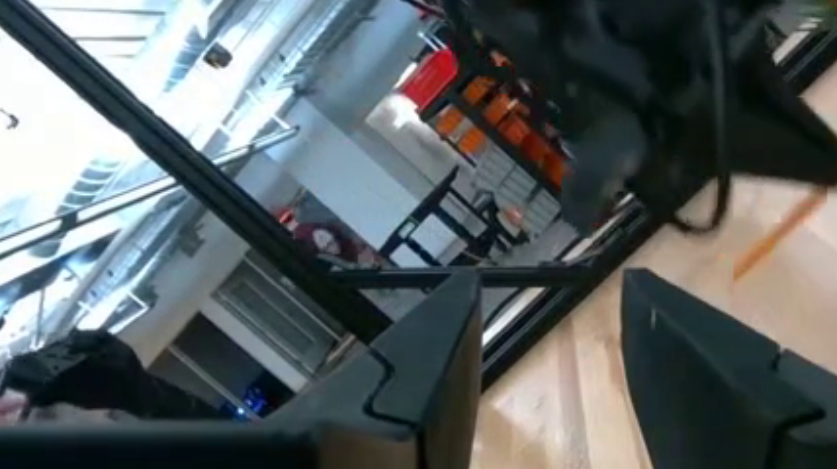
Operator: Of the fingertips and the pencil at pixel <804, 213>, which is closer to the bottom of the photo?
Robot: the fingertips
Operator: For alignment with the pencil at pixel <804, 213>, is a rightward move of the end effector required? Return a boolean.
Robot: true
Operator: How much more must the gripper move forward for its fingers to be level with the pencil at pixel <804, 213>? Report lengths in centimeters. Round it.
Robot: 35
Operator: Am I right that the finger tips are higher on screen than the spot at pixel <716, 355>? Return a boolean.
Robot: true
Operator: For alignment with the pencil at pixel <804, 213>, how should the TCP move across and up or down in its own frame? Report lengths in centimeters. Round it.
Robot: right by 24; down by 14
